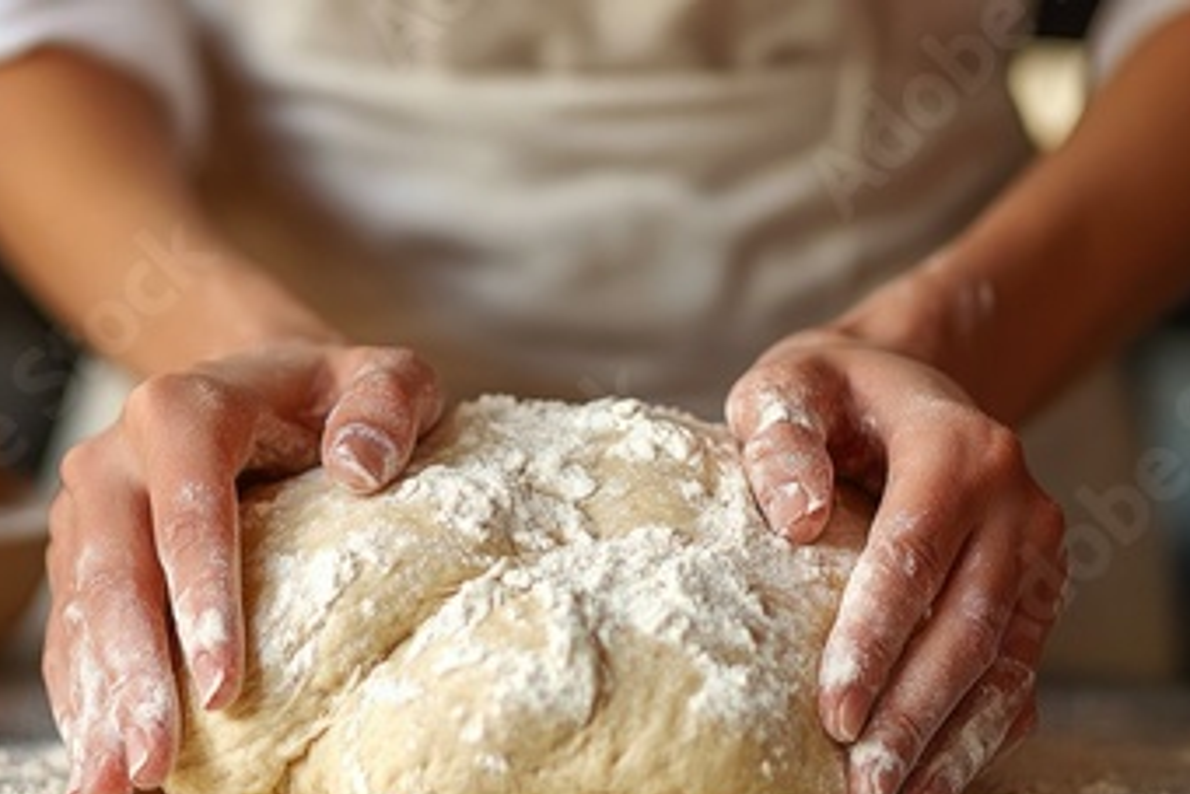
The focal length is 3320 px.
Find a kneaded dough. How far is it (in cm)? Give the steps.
Pixel: (530, 641)
Edge pixels: (187, 690), (831, 613)
Size in the image = √((831 - 187)² + (690 - 613)²) = 649 px
Actual size ≈ 23.0 cm
Depth = focal length · actual size / size in the image = 3320 · 23.0 / 649 = 117.7 cm
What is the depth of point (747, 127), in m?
1.577
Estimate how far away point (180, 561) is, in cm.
117.7
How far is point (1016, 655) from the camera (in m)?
1.220
